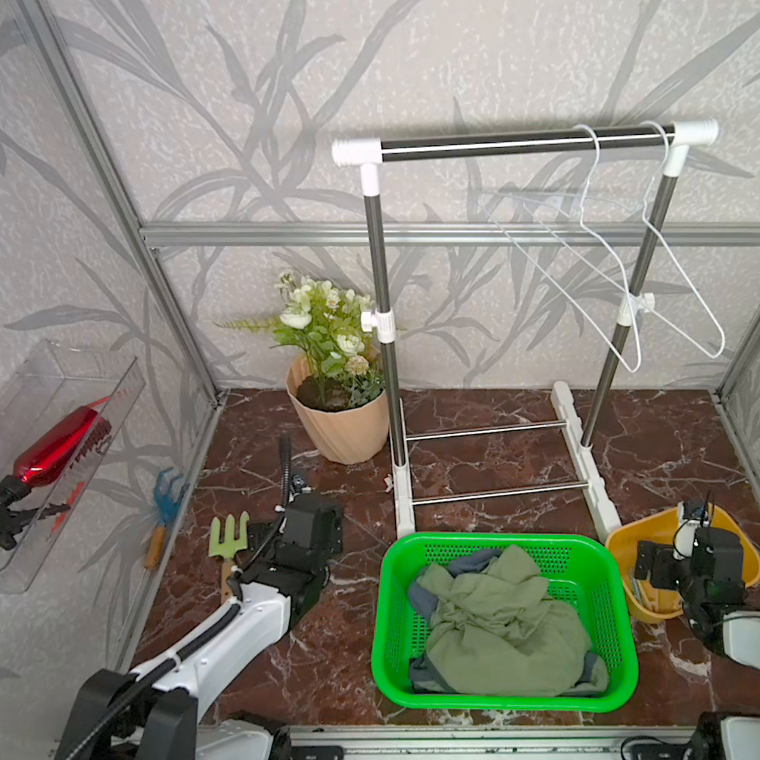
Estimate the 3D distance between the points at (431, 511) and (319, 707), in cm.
38.2
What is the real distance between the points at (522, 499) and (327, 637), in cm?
43.3
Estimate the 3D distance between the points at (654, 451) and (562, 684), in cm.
55.5
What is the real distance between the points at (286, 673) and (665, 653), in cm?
59.9
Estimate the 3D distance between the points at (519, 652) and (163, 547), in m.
0.693
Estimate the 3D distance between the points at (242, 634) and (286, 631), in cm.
8.9
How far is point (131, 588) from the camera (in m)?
0.968
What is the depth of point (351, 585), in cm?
93.9
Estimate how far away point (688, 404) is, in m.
1.211
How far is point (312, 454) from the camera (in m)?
1.115
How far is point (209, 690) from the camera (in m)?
0.479
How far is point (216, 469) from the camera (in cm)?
109.3
